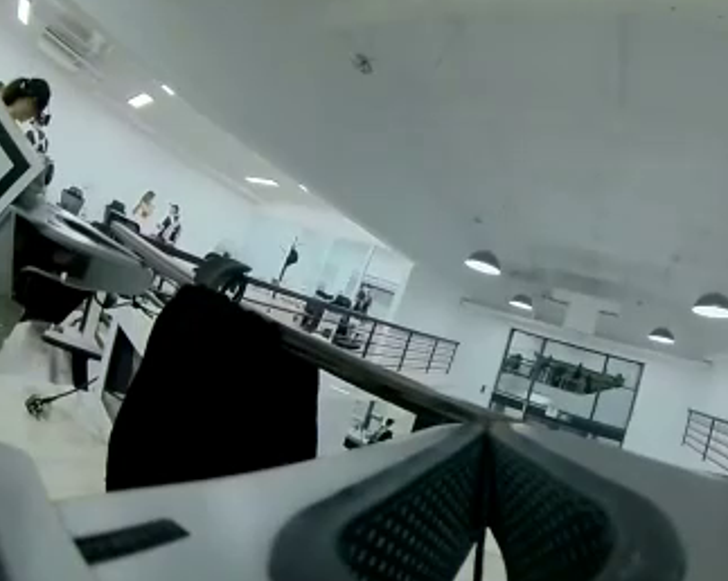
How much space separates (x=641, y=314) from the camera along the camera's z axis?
4.85 meters

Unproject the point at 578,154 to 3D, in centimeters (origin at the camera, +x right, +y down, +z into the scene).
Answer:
(203.0, -136.5, 272.1)

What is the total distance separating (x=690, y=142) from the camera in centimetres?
180.7

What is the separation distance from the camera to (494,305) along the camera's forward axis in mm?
7023

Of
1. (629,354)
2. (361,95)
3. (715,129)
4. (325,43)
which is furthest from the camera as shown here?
(629,354)

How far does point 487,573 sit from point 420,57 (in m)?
3.40

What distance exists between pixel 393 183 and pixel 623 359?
5493 millimetres

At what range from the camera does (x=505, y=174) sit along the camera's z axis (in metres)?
3.61

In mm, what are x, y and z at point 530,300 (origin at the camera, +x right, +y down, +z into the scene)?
(3094, 243, 5923)

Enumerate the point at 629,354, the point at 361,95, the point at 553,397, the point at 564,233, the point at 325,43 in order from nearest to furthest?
the point at 325,43, the point at 361,95, the point at 564,233, the point at 629,354, the point at 553,397

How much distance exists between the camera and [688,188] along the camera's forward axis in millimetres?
2198

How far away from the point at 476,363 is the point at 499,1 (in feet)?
21.47

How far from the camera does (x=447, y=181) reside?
4310 mm

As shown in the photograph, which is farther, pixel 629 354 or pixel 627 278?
pixel 629 354

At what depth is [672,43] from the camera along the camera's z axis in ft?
4.21

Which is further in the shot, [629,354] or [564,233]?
[629,354]

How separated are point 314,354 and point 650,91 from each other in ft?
9.51

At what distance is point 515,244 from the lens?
5090 millimetres

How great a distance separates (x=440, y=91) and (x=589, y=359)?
580.9cm

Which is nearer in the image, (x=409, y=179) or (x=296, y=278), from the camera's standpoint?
(x=409, y=179)

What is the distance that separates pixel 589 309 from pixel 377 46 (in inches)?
206.51

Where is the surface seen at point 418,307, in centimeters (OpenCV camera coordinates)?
(102.2, 33.8, 664.4)

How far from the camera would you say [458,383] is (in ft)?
23.38
